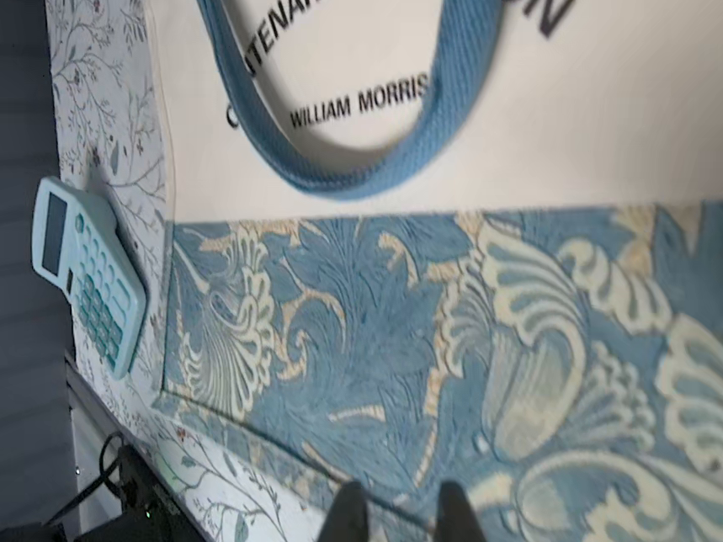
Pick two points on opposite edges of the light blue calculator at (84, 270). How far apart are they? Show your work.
Actual span ≈ 16.9 cm
Opposite edges: (48, 177), (126, 374)
Span in pixels = √((126 − 48)² + (374 − 177)²) = 212 px
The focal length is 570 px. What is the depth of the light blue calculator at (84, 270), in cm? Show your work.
Depth = focal length × actual span ÷ span in pixels = 570 × 16.9 ÷ 212 = 45.4 cm
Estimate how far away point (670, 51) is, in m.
0.141
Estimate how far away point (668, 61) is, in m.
0.141
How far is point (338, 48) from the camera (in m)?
0.228
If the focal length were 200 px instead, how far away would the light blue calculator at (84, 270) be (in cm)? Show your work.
Depth = focal length × actual span ÷ span in pixels = 200 × 16.9 ÷ 212 = 15.9 cm
